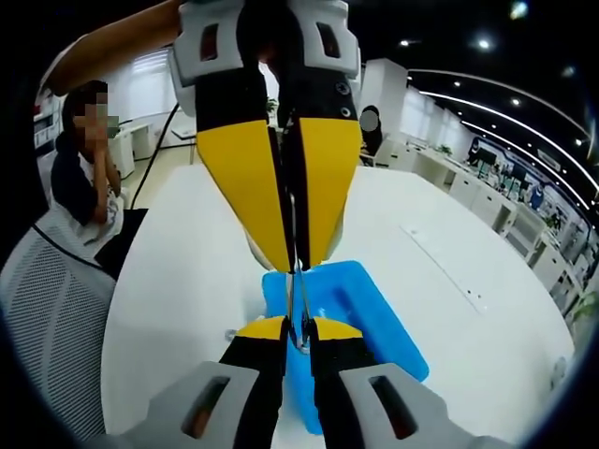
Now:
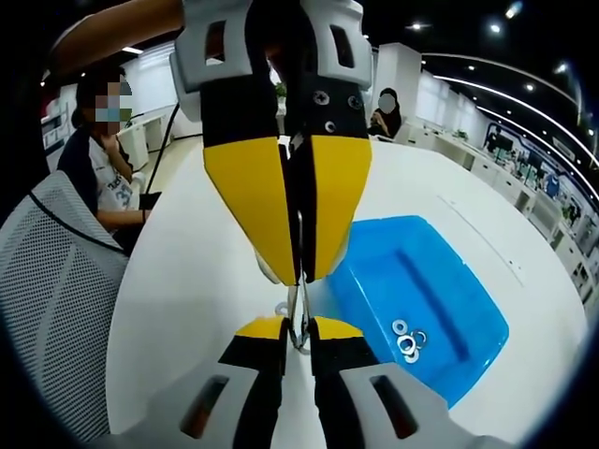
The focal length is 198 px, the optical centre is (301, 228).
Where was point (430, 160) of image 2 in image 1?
[402, 183]
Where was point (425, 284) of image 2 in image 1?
[359, 320]
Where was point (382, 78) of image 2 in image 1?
[367, 94]
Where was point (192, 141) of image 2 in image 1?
[178, 154]
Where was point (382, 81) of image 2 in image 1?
[366, 98]
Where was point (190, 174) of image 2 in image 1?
[167, 204]
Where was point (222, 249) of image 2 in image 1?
[190, 282]
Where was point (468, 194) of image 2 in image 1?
[436, 219]
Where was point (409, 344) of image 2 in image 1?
hidden
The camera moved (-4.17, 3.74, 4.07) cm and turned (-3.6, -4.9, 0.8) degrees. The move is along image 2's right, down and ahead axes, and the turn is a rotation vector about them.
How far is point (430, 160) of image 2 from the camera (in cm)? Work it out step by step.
Same point in image 1: (402, 183)
Lens distortion: too large to triangulate
Depth by eye ≈ 63.9 cm
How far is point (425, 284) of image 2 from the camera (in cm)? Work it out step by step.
Same point in image 1: (359, 320)
Lens distortion: too large to triangulate
Depth by eye ≈ 17.8 cm
